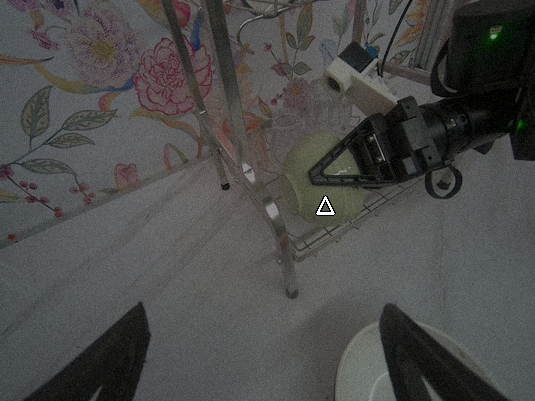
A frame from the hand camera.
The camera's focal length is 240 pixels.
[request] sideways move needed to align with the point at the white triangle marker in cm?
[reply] 6.9 cm right.
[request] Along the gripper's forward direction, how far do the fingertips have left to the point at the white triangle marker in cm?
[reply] 16.0 cm.
